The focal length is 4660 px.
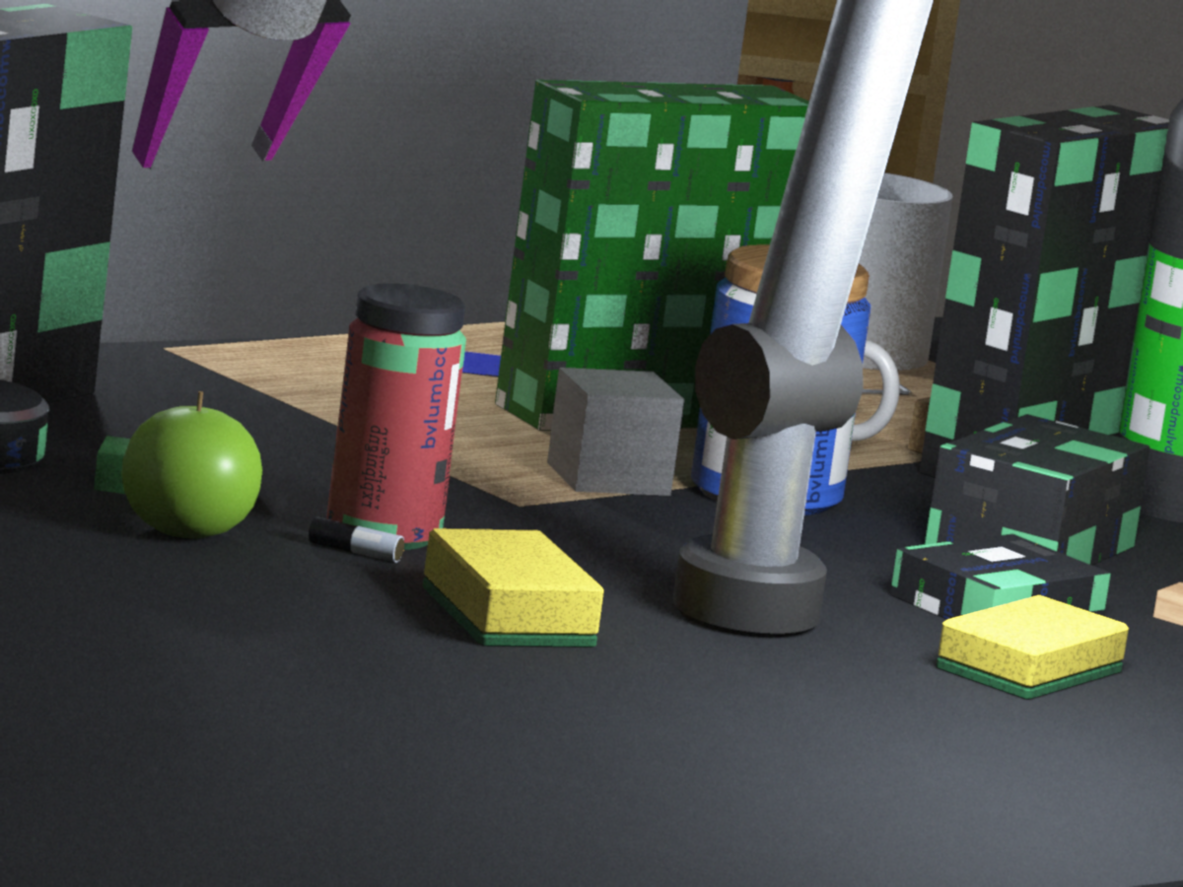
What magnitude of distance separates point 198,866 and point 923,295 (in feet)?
3.748

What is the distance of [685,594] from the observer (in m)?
2.432

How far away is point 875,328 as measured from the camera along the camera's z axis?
3024 mm

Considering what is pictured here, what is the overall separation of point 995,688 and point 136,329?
0.987 meters

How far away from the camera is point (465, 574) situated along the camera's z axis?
2368 mm

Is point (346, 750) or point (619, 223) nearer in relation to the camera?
point (346, 750)

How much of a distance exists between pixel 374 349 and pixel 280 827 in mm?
464

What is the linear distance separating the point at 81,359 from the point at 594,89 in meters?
0.343

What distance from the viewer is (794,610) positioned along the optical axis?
242.1 centimetres

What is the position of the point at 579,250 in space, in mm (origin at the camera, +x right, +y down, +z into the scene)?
(-7, -114, 2747)

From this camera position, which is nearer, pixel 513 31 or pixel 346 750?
pixel 346 750

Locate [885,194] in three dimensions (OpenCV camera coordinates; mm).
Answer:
(195, -165, 3090)

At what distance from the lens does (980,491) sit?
8.536ft

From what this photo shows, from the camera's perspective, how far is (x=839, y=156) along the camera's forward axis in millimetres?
2351

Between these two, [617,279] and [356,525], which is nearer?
[356,525]

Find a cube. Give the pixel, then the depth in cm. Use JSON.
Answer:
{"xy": [614, 432], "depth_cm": 264.6}

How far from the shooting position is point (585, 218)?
274.2 cm

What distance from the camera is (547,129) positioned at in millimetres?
2754
